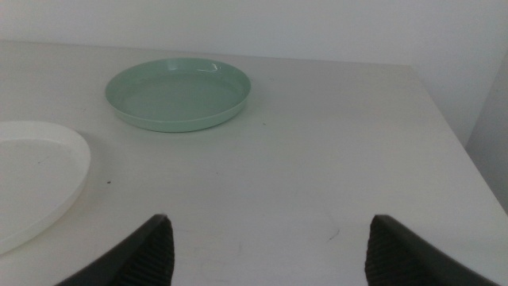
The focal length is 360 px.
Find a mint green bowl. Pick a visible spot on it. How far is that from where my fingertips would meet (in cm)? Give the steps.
Where the fingertips would meet: at (274, 238), depth ~ 11.9 cm
Mint green bowl: at (178, 94), depth ~ 48.6 cm
Forward = object depth - fingertip depth = 48.6 - 11.9 = 36.7 cm
Right of the fingertips ~ -10.8 cm
Down from the fingertips ~ -9.7 cm
Total distance = sqrt(forward**2 + right**2 + down**2) = sqrt(36.7**2 + (-10.8)**2 + (-9.7)**2) = 39.5 cm
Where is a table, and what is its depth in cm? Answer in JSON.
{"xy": [333, 159], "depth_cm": 38.4}
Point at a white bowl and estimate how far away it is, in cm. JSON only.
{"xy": [32, 179], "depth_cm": 33.8}
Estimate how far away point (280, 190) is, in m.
0.341
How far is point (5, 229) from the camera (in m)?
0.289
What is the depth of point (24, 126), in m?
0.394
